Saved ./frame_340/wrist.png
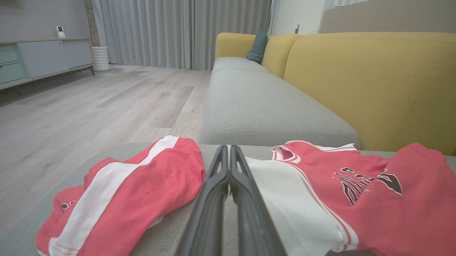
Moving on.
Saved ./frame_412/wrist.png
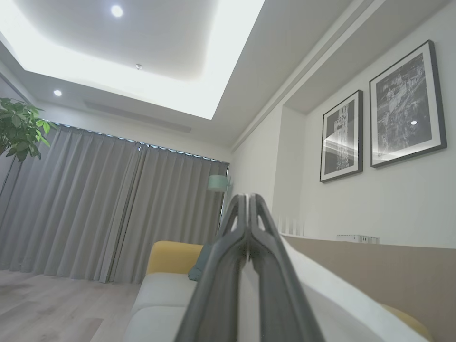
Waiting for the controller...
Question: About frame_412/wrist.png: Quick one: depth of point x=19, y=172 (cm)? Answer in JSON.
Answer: {"estimate_cm": 330.0}

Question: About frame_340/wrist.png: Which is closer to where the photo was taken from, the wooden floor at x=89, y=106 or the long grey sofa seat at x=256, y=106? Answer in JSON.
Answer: {"estimate": "long grey sofa seat"}

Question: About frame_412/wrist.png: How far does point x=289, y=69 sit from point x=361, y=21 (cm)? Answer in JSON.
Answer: {"estimate_cm": 82.0}

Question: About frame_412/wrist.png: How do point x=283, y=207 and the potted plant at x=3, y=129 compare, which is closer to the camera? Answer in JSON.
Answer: {"estimate": "point x=283, y=207"}

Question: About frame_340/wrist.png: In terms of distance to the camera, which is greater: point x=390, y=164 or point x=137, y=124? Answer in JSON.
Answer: {"estimate": "point x=137, y=124"}

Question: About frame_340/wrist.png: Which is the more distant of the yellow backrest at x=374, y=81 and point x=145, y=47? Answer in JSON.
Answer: {"estimate": "point x=145, y=47"}

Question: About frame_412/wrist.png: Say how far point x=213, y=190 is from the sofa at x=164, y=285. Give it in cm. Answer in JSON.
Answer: {"estimate_cm": 165.8}

